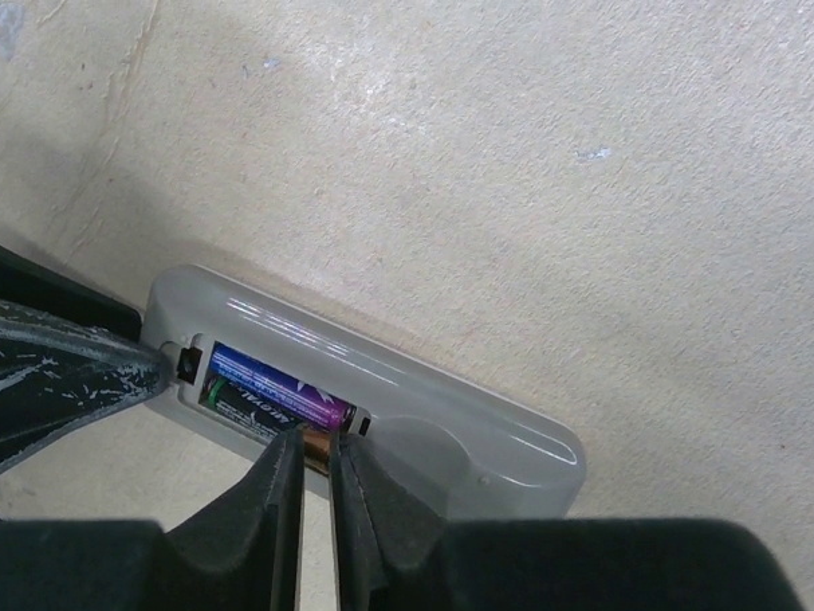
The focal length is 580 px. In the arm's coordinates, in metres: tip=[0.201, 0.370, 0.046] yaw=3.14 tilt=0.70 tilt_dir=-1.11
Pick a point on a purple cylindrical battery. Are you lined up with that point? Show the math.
Purple cylindrical battery: pixel (266, 375)
Where the gripper would land if lowered vertically: (332, 418)
Gap right in the image ≈ -0.020 m
Gap up in the image ≈ 0.010 m
Image right, in the arm's axes = (cos(yaw), sin(yaw)) = (cos(3.14), sin(3.14)) = (-1.000, 0.002)
Image up, in the arm's axes = (-sin(yaw), cos(yaw)) = (-0.002, -1.000)
Move = gap right × image right + gap up × image up = -0.020 × (-1.000, 0.002) + 0.010 × (-0.002, -1.000) = (0.020, -0.010) m
Target = tip + move = (0.201, 0.370) + (0.020, -0.010) = (0.221, 0.360) m
Length of the move = √(0.020² + (-0.010)²) = 0.022 m
Lined up (within 0.02 m)? 0.022 ≥ 0.02, so no
